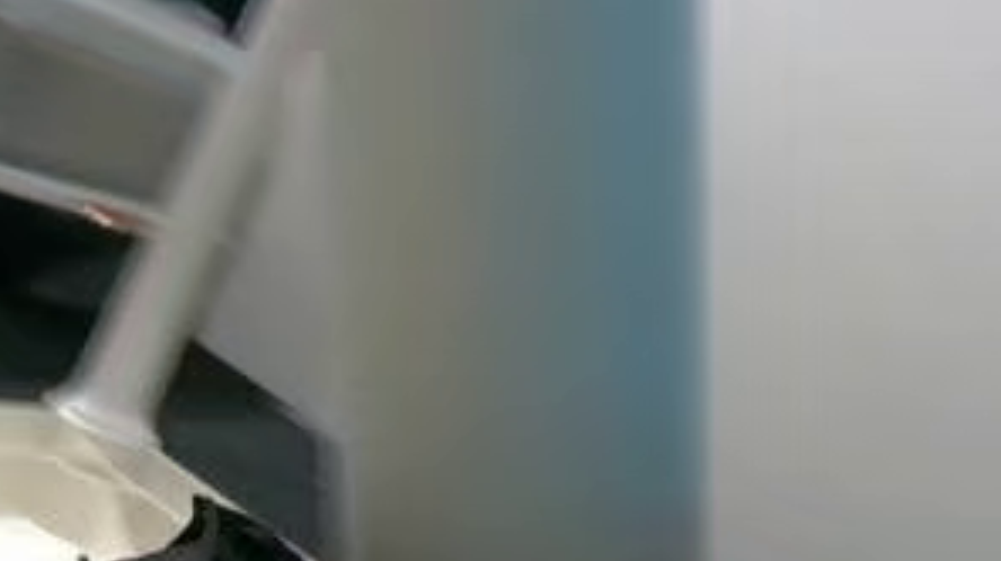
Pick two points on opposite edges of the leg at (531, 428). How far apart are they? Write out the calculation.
Physical size ~ 2.6 cm
Edges: (335, 431), (703, 426)
Size in pixels = sqrt((703 - 335)**2 + (431 - 426)**2) = 368 px
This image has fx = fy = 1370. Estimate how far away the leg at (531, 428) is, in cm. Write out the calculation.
Depth = focal length * physical size / size in pixels = 1370 * 2.6 / 368 = 9.7 cm
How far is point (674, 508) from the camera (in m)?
0.09
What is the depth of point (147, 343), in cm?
61.0
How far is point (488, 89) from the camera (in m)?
0.09
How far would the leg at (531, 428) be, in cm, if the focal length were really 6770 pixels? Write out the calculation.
Depth = focal length * physical size / size in pixels = 6770 * 2.6 / 368 = 47.8 cm
